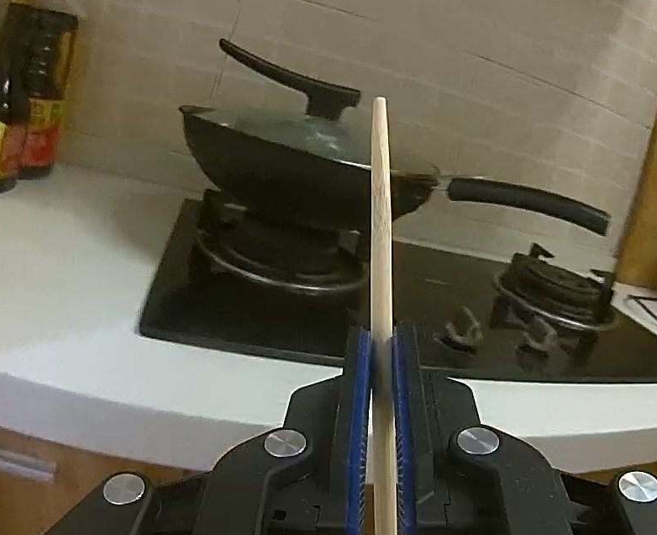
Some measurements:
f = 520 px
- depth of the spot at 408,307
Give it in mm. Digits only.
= 592
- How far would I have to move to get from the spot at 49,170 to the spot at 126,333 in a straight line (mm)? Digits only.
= 459
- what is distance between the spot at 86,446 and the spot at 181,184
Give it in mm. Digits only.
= 598
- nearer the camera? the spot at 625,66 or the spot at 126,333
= spot at 126,333
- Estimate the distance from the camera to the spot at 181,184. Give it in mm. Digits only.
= 852
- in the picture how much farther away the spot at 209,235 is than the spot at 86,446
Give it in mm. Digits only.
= 295
